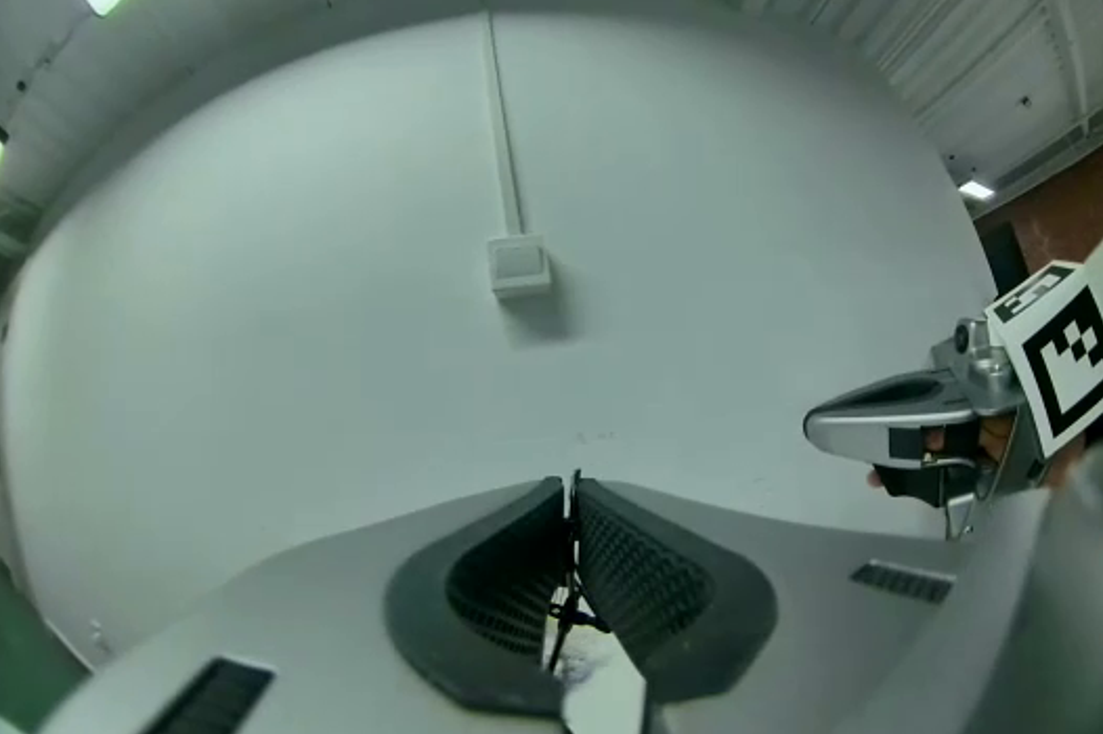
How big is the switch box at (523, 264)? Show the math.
Physical size ≈ 8.7 cm
Opposite edges: (489, 270), (549, 261)
Size in pixels = sqrt((549 - 489)^2 + (270 - 261)^2) = 61 px
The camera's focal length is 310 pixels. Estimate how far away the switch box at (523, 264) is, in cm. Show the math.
Depth = focal length * physical size / size in pixels = 310 * 8.7 / 61 = 44.2 cm
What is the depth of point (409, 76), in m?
0.574
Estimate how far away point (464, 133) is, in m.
0.540
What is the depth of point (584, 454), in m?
0.433
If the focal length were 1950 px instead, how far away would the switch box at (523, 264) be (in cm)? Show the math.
Depth = focal length * physical size / size in pixels = 1950 * 8.7 / 61 = 278.1 cm
